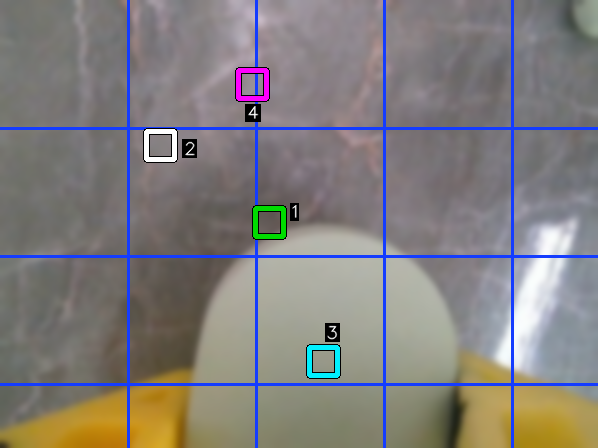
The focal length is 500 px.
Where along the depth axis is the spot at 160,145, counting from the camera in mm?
95 mm
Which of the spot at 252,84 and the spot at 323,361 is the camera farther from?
the spot at 252,84
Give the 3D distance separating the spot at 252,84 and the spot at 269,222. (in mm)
27 mm
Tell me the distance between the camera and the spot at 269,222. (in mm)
97 mm
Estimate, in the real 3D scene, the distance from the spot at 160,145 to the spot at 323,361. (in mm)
50 mm
